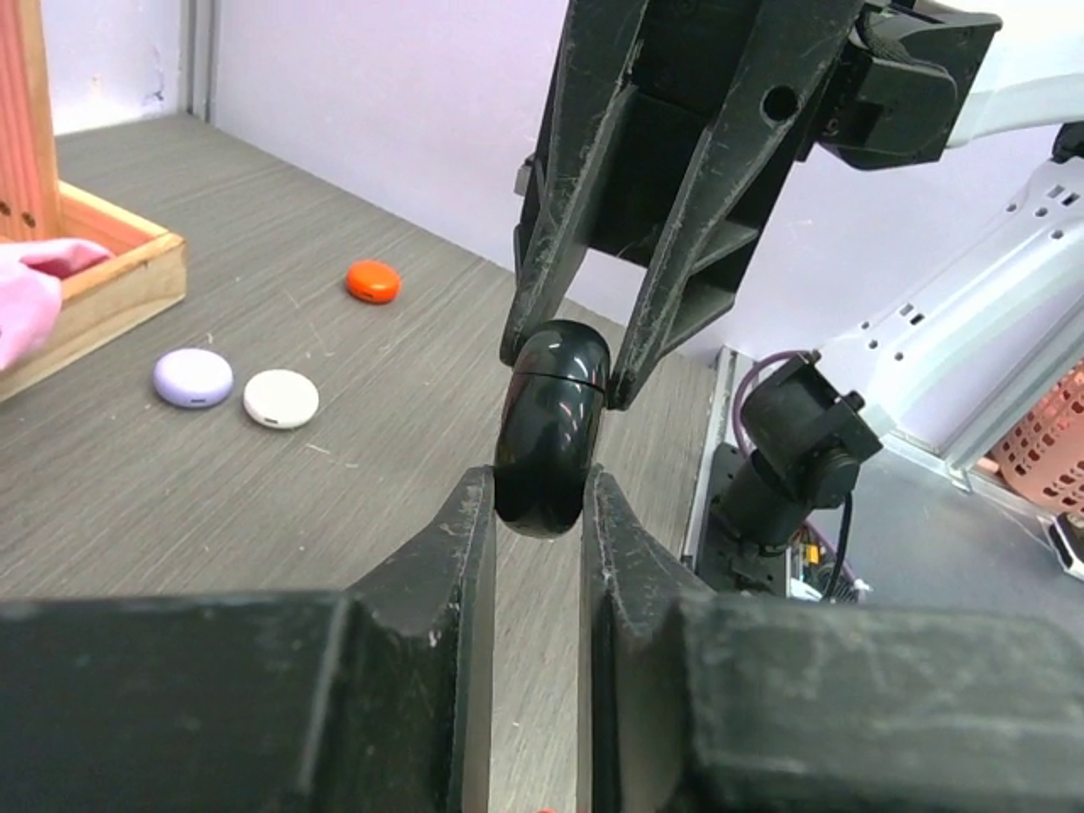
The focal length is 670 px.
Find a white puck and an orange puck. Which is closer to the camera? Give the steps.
White puck: at (280, 397), depth: about 45.8 cm
Orange puck: at (375, 283), depth: about 60.9 cm
Compare the depths: 45.8 < 60.9
Closer: white puck
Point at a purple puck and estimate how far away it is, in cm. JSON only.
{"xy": [193, 380], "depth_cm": 43.9}
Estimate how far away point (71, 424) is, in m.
0.402
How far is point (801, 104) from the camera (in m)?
0.155
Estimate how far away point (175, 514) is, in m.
0.381
